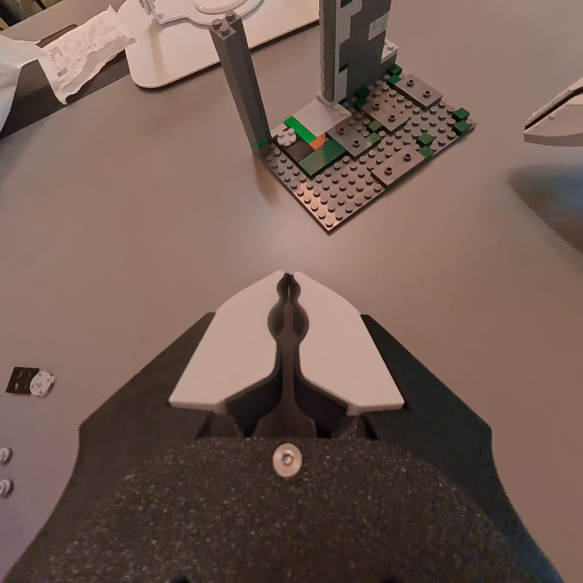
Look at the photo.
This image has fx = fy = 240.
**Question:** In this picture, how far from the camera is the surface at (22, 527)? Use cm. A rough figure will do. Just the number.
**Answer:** 14

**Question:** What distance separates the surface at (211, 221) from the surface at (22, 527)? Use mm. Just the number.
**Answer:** 208

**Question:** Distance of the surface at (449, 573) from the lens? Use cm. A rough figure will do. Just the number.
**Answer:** 4

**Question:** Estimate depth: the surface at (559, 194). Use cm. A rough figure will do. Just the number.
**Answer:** 15

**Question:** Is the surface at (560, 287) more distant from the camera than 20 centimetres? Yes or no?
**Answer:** no

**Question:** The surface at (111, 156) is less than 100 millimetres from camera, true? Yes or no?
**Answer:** no

